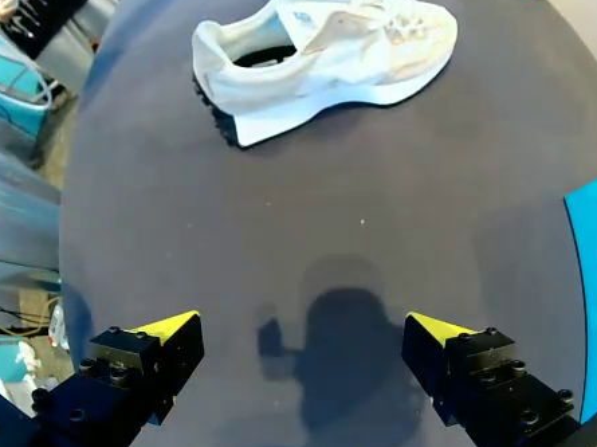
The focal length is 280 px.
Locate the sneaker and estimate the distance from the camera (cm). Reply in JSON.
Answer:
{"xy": [325, 46], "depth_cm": 18.8}

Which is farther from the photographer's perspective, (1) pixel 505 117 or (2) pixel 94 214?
(2) pixel 94 214

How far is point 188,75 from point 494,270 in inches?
16.42

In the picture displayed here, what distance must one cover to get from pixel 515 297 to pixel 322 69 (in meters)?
0.27

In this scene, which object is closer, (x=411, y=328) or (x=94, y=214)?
(x=411, y=328)

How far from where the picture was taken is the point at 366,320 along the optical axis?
0.744ft

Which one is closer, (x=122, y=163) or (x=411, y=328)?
(x=411, y=328)

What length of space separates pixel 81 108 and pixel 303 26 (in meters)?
0.41

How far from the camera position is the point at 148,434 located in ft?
0.75

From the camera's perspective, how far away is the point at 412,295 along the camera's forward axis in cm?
22.5

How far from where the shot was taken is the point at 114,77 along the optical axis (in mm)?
348

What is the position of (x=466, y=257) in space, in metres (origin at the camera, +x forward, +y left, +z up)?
(0.223, -0.152, -0.031)

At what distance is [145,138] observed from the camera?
30.3cm

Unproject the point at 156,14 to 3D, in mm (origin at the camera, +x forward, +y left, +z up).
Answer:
(375, 273, 394)

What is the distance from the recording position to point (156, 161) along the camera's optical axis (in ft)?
0.96

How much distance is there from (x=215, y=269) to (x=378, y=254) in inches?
5.89

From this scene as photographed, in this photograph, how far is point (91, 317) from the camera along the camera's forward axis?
267mm

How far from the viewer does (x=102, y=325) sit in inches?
10.35
